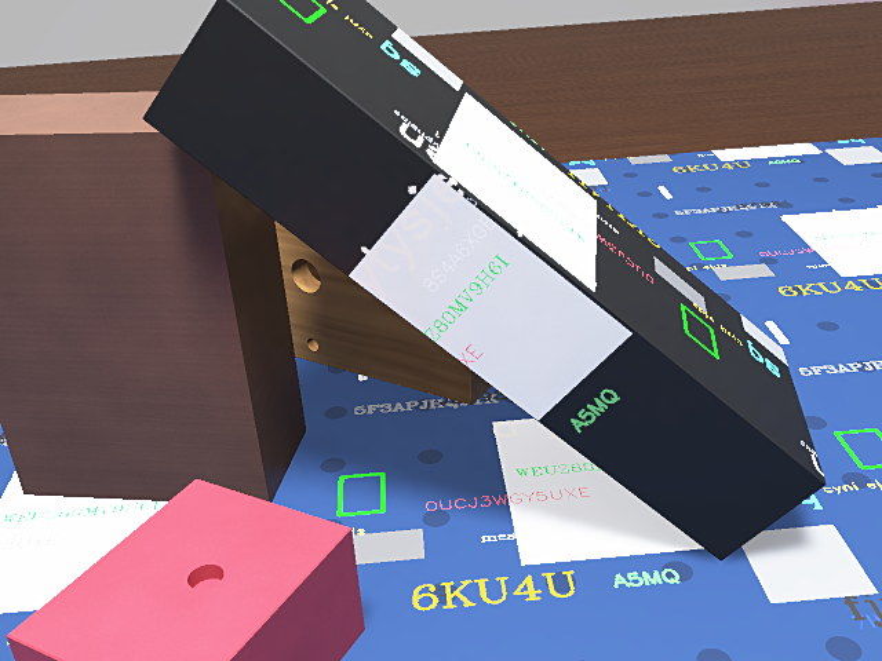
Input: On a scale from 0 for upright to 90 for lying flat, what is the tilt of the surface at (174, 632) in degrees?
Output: 90
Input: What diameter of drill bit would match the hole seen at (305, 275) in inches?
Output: 0.7
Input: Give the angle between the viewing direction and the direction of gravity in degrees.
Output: 62
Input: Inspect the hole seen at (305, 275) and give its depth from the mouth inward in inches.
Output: 0.5
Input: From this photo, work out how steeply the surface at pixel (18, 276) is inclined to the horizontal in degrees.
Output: 90
